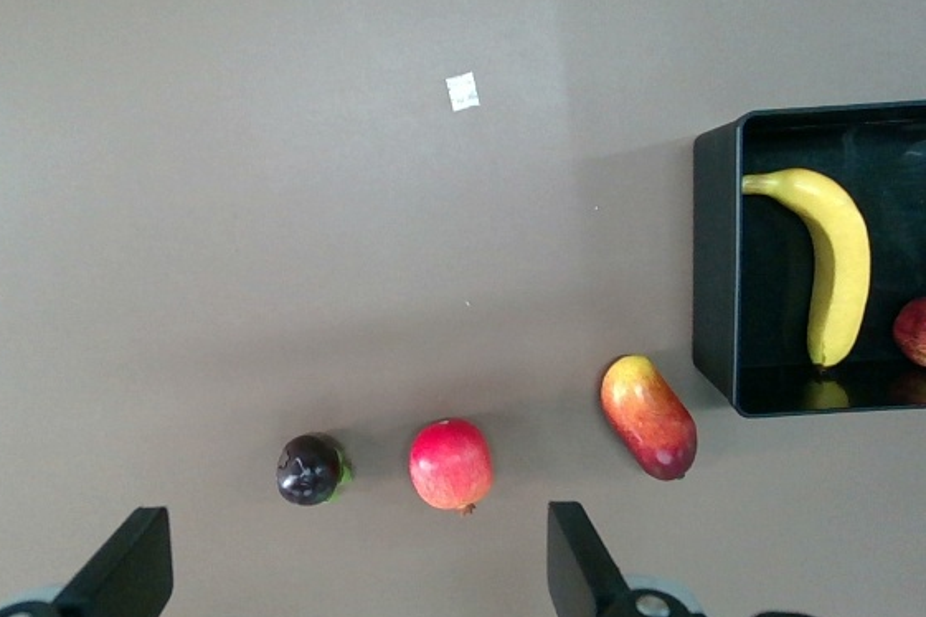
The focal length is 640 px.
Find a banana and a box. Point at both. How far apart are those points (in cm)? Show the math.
Banana: at (834, 256), depth: about 55.4 cm
Box: at (715, 271), depth: about 53.6 cm
Offset across the image: about 11.4 cm
Depth offset = 55.4 - 53.6 = 1.8 cm
Distance = sqrt(offset across the image^2 + depth offset^2) = sqrt(11.4^2 + 1.8^2) = 11.5 cm
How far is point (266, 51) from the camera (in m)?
0.567
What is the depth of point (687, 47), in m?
0.561
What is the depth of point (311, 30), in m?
0.564
